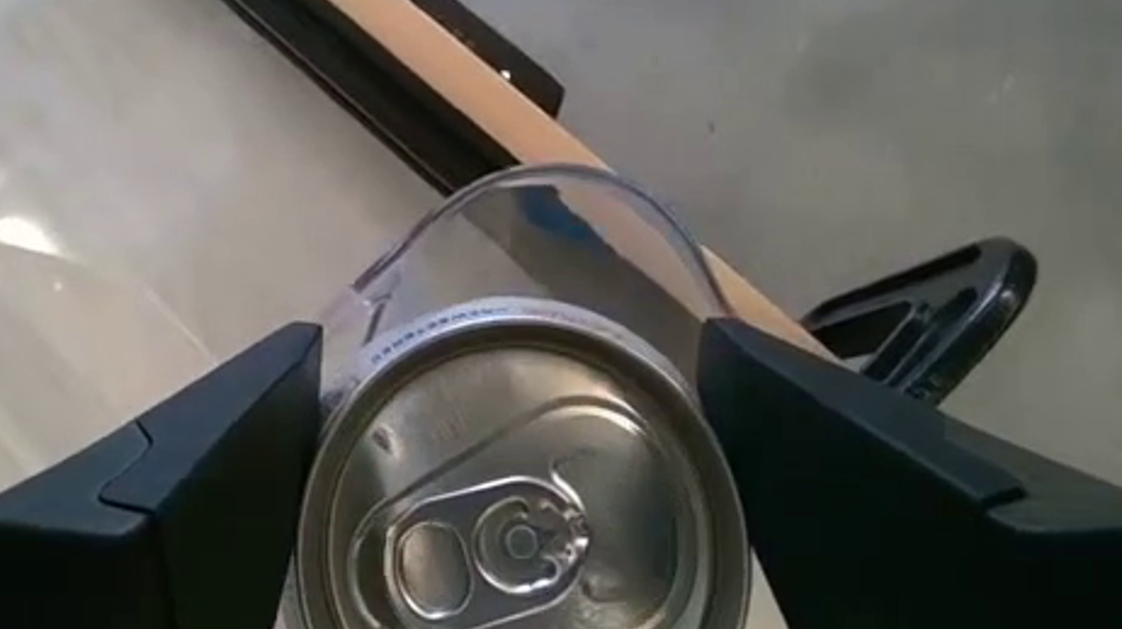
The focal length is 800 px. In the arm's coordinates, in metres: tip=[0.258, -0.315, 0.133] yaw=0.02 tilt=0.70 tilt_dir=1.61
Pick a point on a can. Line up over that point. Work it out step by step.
Can: at (520, 523)
Spot straight below the gripper: (523, 354)
Gap right in the image ≈ 0.000 m
Gap up in the image ≈ -0.022 m
Image right, in the arm's axes = (cos(yaw), sin(yaw)) = (cos(0.02), sin(0.02)) = (1.000, 0.020)
Image up, in the arm's axes = (-sin(yaw), cos(yaw)) = (-0.020, 1.000)
Move = gap right × image right + gap up × image up = 0.000 × (1.000, 0.020) + (-0.022) × (-0.020, 1.000) = (0.000, -0.022) m
Target = tip + move = (0.258, -0.315) + (0.000, -0.022) = (0.258, -0.337) m
Length of the move = √(0.000² + (-0.022)²) = 0.022 m
Lined up already (within 0.02 m)? 0.022 ≥ 0.02, so no
